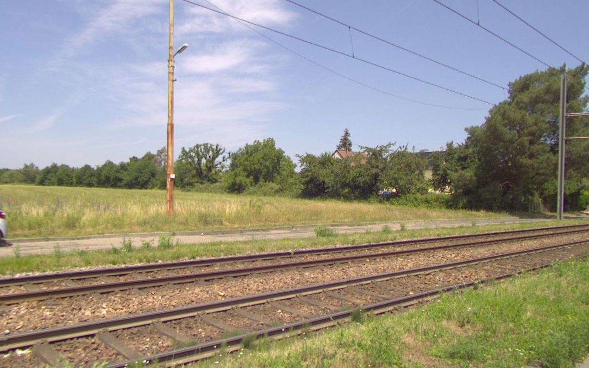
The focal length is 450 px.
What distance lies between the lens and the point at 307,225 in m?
24.2

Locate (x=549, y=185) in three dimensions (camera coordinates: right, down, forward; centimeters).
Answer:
(2980, 24, 5666)

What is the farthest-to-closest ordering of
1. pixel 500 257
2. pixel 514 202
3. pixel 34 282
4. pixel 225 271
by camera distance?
pixel 514 202, pixel 500 257, pixel 225 271, pixel 34 282

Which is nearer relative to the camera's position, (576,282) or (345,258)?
(576,282)

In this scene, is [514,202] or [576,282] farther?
[514,202]

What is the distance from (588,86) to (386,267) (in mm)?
46761

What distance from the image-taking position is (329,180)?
207ft

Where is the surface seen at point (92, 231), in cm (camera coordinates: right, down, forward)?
(-765, 173, 1649)

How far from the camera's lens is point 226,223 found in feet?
71.1

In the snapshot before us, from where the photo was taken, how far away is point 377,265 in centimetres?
1127

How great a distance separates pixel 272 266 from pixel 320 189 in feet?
189

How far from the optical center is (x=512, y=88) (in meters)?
53.0

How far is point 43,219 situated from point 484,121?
44733 mm

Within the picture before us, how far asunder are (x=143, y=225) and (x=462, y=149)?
5984 cm

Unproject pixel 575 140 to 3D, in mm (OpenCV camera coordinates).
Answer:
(24721, -3626, 42980)

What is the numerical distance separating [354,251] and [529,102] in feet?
131

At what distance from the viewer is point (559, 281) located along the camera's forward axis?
25.6 feet

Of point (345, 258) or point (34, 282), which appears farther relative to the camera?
point (345, 258)

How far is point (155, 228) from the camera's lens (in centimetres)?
1853

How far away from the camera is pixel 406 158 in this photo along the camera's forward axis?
190ft

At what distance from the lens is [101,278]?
8673 mm

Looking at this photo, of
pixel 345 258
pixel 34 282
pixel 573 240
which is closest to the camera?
pixel 34 282

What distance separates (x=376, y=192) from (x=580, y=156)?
2190cm
